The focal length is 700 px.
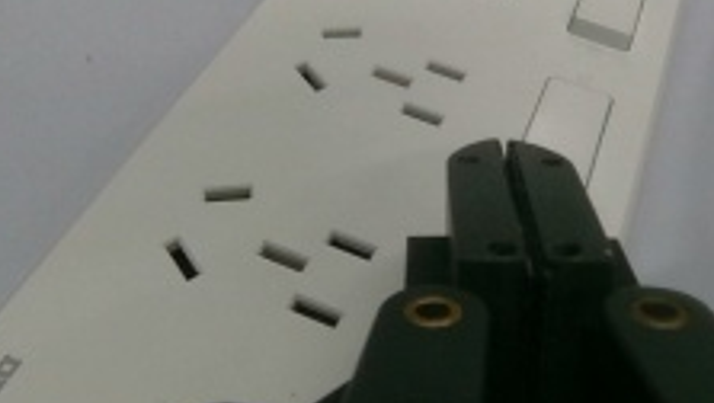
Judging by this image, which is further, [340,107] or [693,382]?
[340,107]

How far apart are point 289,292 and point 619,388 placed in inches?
2.32

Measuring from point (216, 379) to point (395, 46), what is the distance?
0.245 feet

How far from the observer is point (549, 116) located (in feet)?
0.432

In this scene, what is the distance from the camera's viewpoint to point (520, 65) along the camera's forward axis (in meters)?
0.140

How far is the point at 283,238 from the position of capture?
11.8cm

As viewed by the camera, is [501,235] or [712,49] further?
[712,49]

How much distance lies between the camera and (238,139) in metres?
0.129

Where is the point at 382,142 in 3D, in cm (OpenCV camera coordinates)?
(0.5, -1.1, 12.9)

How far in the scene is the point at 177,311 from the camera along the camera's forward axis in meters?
0.111

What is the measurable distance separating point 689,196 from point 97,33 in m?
0.149

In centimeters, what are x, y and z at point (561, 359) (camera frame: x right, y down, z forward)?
(2.3, 1.7, 7.5)

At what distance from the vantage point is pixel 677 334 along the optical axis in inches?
2.56

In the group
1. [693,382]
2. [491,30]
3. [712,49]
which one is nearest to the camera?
[693,382]

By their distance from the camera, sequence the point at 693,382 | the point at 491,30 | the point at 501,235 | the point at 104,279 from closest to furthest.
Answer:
the point at 693,382, the point at 501,235, the point at 104,279, the point at 491,30

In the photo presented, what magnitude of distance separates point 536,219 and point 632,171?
5.5cm

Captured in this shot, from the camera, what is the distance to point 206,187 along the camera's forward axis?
0.123 meters

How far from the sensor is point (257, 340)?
0.108m

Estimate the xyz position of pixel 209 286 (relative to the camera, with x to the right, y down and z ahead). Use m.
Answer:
(-0.023, 0.013, 0.113)

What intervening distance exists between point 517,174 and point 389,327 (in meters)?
0.035

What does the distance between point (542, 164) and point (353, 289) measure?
0.122 ft

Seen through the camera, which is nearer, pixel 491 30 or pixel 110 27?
pixel 491 30

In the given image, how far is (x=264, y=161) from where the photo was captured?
126mm
